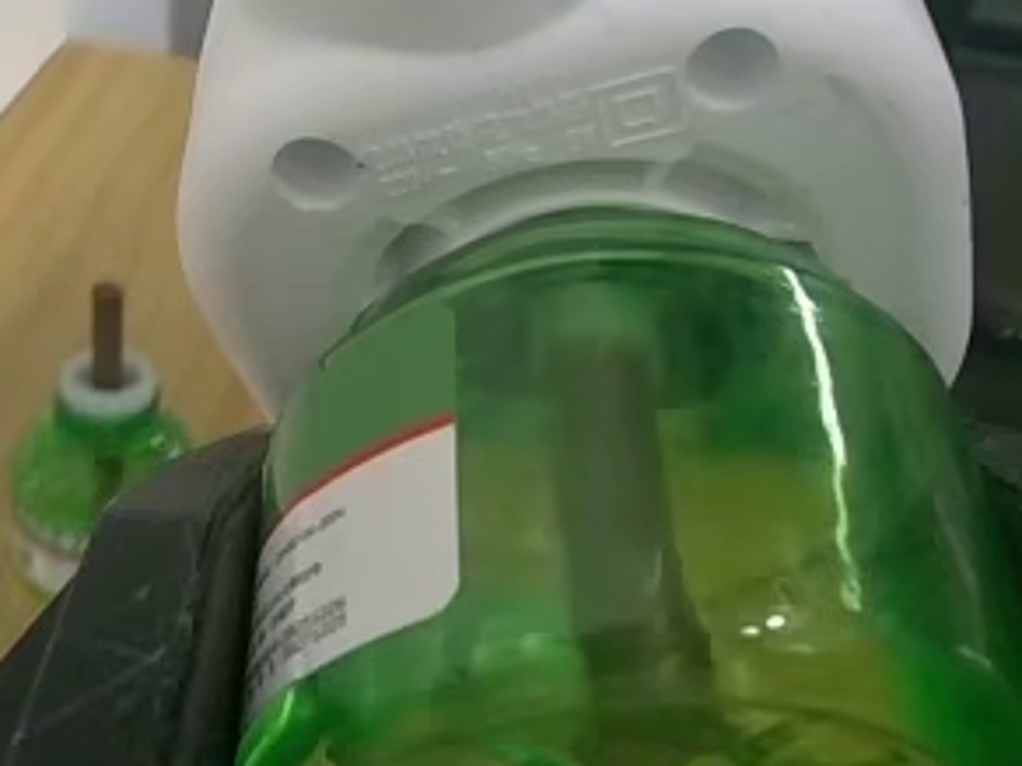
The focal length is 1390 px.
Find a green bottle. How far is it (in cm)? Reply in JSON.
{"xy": [645, 669], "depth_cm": 6.0}
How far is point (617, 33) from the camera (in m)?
0.08
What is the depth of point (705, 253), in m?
0.07
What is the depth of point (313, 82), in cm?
7.7
